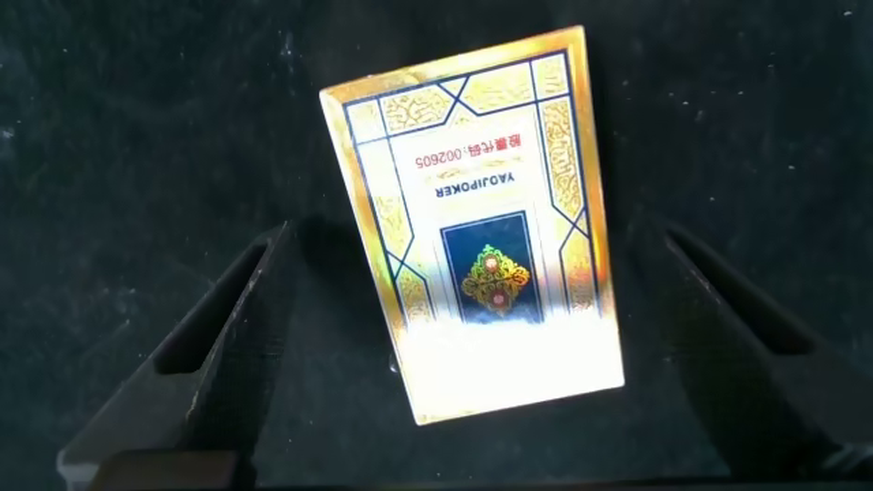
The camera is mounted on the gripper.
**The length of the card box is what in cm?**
9.6 centimetres.

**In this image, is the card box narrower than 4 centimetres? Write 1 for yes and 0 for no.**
0

